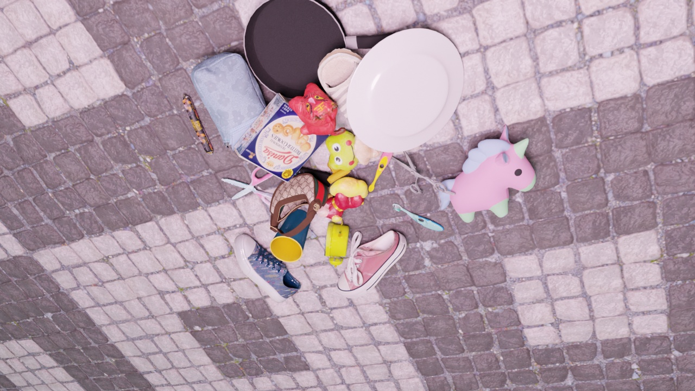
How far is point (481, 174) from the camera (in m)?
0.959
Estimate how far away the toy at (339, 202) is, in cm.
113.9
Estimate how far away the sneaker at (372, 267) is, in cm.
121.7
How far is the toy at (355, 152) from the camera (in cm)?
106.9
